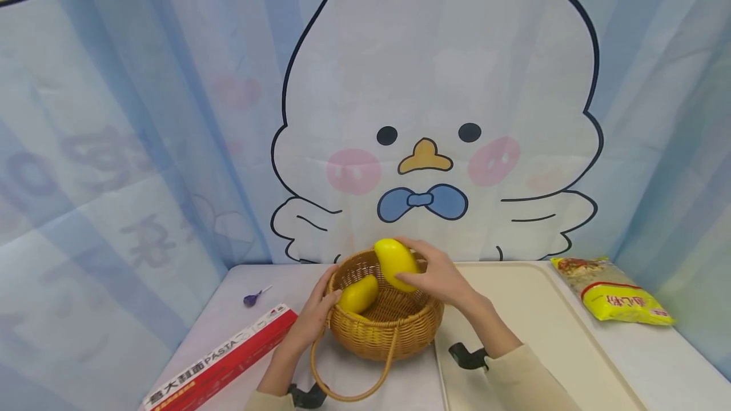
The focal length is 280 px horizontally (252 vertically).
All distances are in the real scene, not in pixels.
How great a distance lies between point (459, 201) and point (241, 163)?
0.479 meters

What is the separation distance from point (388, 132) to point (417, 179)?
14.6cm

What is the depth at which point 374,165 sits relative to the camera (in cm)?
57.6

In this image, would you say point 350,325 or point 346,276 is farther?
point 346,276

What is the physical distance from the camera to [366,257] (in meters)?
0.642

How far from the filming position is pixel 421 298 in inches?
23.78

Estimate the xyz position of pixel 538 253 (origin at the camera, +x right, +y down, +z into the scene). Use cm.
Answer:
(45.2, 13.0, 71.5)

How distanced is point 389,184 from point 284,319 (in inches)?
15.29

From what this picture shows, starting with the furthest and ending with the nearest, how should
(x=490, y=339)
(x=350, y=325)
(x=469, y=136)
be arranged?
(x=469, y=136), (x=350, y=325), (x=490, y=339)

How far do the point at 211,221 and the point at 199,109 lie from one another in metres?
0.299

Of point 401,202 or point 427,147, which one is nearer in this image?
point 427,147

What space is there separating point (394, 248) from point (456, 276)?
4.69 inches

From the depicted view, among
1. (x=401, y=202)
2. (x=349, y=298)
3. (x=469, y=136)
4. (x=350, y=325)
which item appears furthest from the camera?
(x=401, y=202)

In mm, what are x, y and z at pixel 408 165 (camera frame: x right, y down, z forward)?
(98, -101, 598)

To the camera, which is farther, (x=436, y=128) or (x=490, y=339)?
(x=436, y=128)

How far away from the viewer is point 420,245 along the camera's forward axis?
0.477 meters

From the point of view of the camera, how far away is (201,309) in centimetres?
65.1

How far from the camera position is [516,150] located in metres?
0.572

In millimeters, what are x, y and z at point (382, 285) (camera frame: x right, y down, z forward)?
(48, 210, 676)

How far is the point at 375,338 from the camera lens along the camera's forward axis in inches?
17.96

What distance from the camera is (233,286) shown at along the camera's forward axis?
696 millimetres

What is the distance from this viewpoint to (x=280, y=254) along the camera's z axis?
74.8 cm

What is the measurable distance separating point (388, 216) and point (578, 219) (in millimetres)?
436
